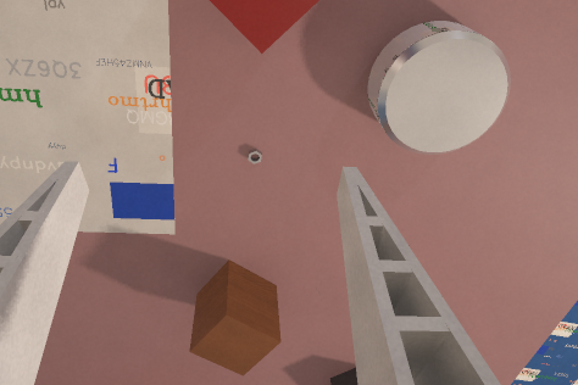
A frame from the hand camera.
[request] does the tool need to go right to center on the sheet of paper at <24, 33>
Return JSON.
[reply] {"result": false}
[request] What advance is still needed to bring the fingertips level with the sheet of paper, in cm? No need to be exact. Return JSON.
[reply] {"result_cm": 18}
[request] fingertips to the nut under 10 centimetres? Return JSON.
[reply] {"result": false}
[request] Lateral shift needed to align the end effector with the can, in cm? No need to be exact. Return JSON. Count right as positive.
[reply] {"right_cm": 12}
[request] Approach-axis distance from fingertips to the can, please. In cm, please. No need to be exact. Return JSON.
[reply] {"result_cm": 15}
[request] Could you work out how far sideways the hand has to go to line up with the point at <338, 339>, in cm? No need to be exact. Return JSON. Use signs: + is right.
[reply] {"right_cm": 8}
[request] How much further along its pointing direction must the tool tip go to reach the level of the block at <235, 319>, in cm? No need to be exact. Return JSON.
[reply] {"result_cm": 8}
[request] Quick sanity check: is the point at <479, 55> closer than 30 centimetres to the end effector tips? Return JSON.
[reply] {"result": true}
